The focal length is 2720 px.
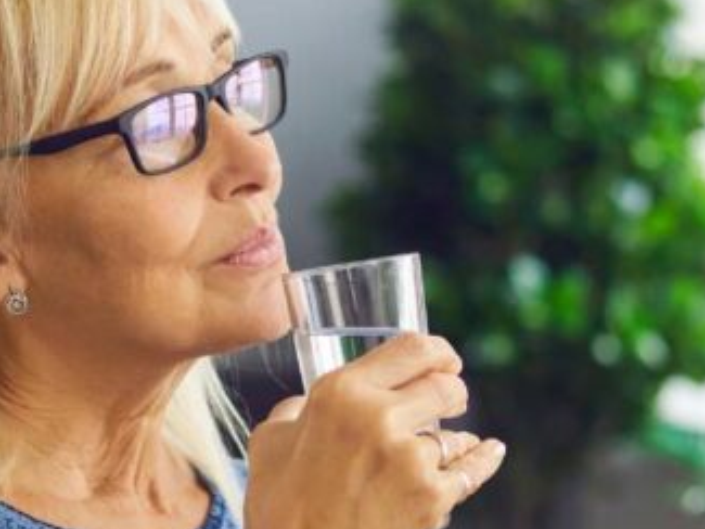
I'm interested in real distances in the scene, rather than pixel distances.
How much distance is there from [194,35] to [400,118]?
228 cm

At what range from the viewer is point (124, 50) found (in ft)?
4.63

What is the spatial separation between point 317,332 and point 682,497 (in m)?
2.28

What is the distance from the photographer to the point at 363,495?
127 centimetres

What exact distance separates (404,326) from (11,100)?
260mm

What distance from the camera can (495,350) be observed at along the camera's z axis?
138 inches

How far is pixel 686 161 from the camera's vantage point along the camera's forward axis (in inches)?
142

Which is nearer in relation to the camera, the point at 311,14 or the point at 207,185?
the point at 207,185

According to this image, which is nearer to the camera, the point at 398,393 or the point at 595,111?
the point at 398,393

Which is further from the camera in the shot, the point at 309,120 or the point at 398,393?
the point at 309,120

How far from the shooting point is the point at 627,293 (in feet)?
11.7

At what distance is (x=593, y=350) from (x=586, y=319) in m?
0.04

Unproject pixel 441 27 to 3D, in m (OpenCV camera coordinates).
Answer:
(0.12, -0.32, 3.69)

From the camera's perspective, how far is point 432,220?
3.74 metres

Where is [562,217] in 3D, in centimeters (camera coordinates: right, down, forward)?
(28, -6, 358)

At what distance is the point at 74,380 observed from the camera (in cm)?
147

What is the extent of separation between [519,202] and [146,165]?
87.2 inches

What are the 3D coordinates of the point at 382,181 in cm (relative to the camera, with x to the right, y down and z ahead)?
(4, -11, 373)

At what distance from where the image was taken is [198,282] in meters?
1.42

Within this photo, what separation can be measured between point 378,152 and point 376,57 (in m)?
0.29

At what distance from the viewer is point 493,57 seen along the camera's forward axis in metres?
3.65
